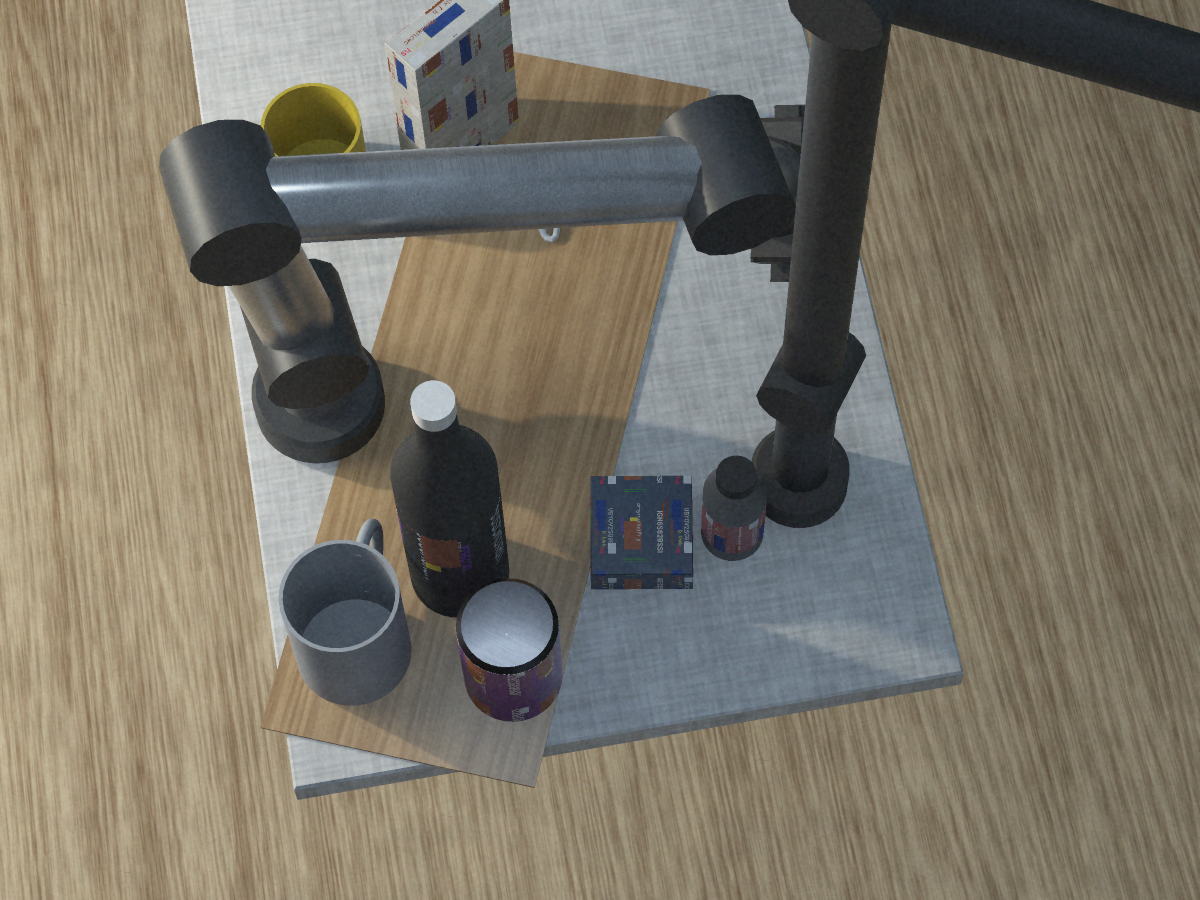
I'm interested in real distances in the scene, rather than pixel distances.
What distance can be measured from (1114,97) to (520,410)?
4.316 ft

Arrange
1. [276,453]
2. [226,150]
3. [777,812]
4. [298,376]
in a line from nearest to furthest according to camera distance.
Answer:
1. [226,150]
2. [298,376]
3. [276,453]
4. [777,812]

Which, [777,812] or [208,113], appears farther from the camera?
[777,812]

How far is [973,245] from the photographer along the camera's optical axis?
3.210m

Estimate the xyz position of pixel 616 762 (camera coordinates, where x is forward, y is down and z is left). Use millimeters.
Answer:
(2958, 327, -17)

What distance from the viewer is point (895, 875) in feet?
9.524

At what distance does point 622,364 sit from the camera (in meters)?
2.233

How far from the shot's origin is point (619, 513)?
7.043ft

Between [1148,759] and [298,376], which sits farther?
[1148,759]

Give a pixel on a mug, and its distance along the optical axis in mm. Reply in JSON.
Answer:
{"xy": [346, 614], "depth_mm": 2143}

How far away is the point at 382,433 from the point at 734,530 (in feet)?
0.978

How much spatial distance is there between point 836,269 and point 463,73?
482 millimetres

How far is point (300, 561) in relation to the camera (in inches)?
80.59

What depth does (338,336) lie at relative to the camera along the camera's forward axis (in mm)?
2072

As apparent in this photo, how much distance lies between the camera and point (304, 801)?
9.665ft

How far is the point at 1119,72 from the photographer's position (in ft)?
5.258

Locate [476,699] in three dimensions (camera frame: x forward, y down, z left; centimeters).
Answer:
(209.3, 18.5, 9.2)

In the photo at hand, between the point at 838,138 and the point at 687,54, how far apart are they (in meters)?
0.697
